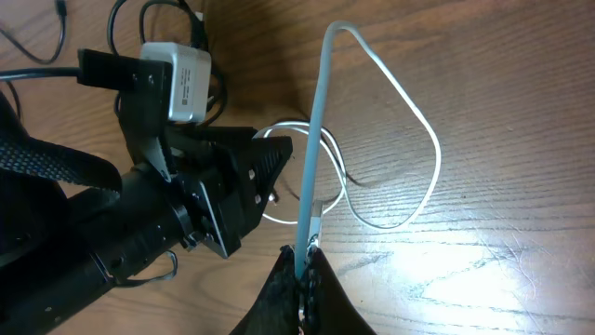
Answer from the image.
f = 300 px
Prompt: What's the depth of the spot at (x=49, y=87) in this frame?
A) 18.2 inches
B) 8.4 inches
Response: A

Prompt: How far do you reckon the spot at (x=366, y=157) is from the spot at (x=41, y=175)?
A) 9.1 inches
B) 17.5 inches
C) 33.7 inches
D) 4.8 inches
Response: A

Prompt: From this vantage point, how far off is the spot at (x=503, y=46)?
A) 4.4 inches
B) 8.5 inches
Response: B

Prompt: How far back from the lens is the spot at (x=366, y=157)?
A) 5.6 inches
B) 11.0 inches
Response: B

